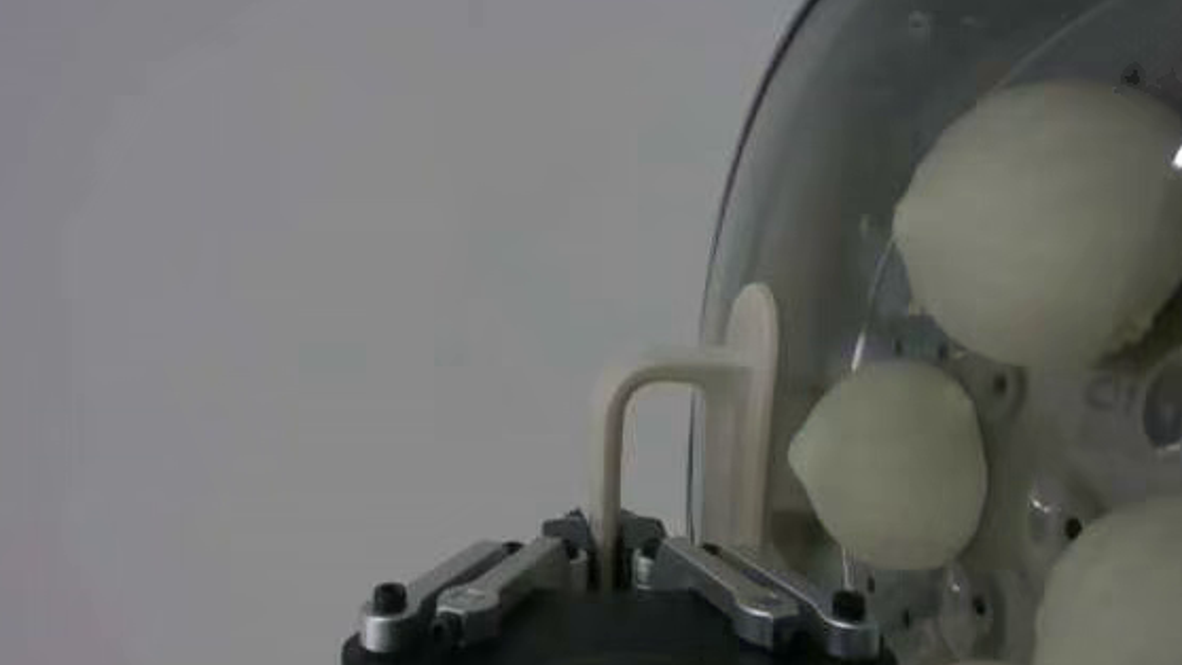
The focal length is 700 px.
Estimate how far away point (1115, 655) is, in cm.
12.4
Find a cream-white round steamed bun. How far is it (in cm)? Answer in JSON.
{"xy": [888, 447], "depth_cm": 23.3}
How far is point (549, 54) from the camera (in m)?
0.505
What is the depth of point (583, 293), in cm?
53.0
